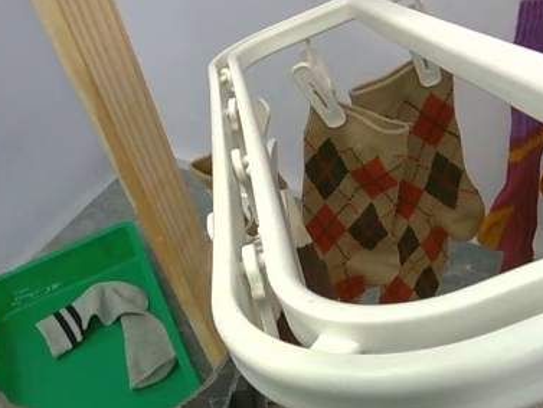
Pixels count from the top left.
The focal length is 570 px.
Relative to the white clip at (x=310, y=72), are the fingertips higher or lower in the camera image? Lower
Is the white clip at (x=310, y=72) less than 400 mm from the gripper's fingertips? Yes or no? Yes
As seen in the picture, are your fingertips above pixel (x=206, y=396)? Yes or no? Yes
